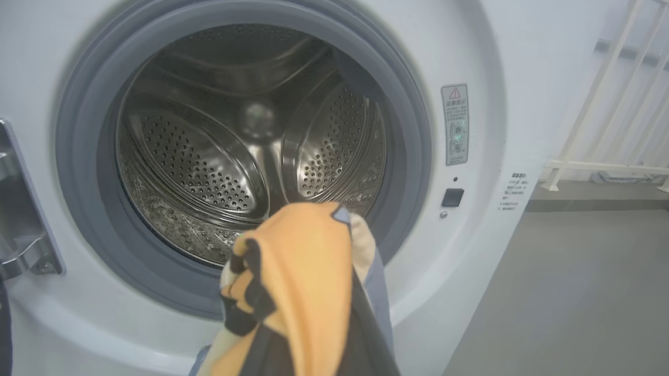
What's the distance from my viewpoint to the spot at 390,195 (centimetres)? 34 cm
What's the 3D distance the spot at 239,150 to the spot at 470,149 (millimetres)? 461 mm
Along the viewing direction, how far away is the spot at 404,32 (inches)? 9 in
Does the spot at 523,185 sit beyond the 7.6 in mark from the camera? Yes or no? yes
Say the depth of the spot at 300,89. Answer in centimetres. 57 cm
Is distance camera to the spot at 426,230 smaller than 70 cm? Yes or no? yes
